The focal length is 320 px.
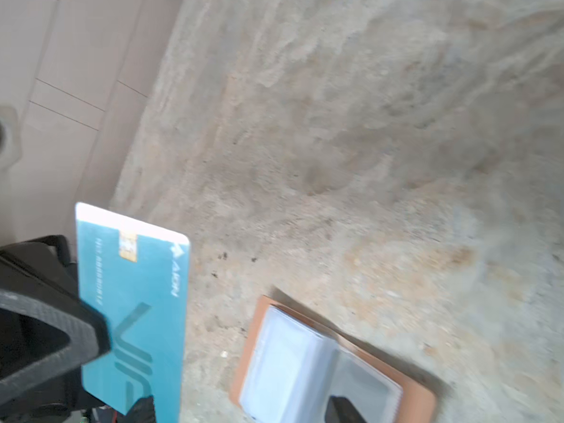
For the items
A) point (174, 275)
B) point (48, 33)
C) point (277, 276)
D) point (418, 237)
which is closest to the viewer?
point (174, 275)

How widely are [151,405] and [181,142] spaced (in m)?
0.453

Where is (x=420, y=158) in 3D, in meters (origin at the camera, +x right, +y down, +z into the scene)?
(0.105, -0.037, 0.269)

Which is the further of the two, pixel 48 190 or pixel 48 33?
pixel 48 190

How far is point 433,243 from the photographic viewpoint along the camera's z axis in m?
0.249

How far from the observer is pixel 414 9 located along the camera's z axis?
0.987 feet

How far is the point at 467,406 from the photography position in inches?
8.48

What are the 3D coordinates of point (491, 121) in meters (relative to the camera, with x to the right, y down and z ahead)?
(0.142, -0.057, 0.246)

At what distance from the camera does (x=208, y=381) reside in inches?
13.71

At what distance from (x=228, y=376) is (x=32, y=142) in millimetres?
557

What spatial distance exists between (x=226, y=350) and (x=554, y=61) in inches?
13.71

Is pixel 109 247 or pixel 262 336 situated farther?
pixel 262 336

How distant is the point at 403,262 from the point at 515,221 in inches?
2.81

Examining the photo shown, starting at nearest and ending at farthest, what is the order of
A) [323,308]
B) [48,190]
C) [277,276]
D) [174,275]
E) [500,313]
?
[174,275]
[500,313]
[323,308]
[277,276]
[48,190]

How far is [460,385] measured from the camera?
0.220m

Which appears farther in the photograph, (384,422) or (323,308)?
(323,308)

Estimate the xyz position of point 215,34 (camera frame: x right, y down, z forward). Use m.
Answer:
(-0.107, -0.254, 0.498)

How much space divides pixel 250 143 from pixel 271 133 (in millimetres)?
33

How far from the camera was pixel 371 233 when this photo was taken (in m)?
0.278

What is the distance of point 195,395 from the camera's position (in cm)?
35.6

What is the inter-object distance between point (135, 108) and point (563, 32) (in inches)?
25.64

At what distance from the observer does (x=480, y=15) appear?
0.267m

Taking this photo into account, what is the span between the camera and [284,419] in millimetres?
271
